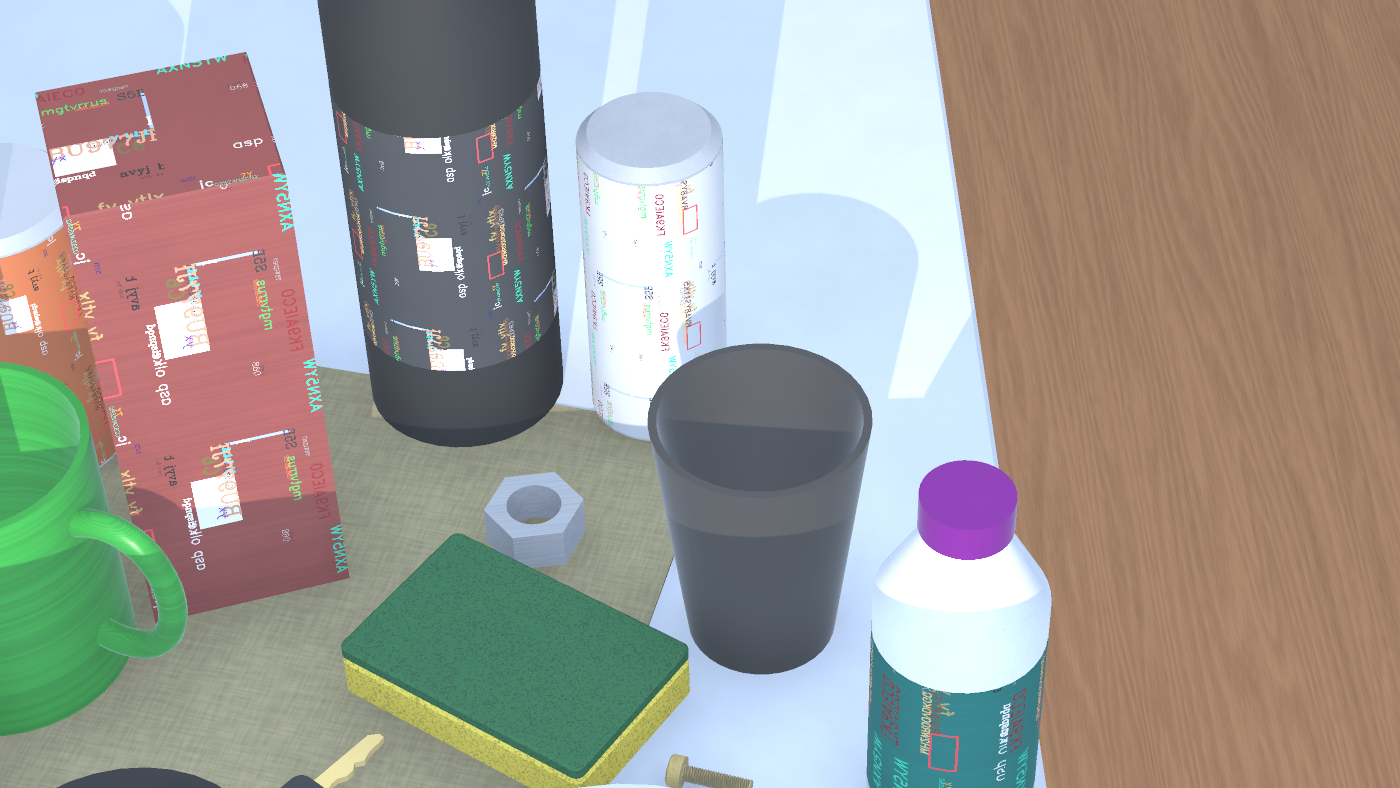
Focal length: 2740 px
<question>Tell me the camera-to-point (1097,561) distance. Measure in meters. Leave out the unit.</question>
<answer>2.109</answer>
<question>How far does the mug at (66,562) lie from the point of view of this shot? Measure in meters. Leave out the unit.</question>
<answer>0.925</answer>
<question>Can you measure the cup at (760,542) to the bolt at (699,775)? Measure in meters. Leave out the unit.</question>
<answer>0.084</answer>
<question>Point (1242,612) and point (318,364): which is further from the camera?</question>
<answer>point (1242,612)</answer>
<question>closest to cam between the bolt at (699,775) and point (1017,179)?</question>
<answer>bolt at (699,775)</answer>
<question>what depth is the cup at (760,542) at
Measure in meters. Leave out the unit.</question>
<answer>0.915</answer>
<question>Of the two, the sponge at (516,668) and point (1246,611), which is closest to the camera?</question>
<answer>sponge at (516,668)</answer>
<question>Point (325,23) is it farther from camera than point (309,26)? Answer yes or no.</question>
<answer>No.</answer>
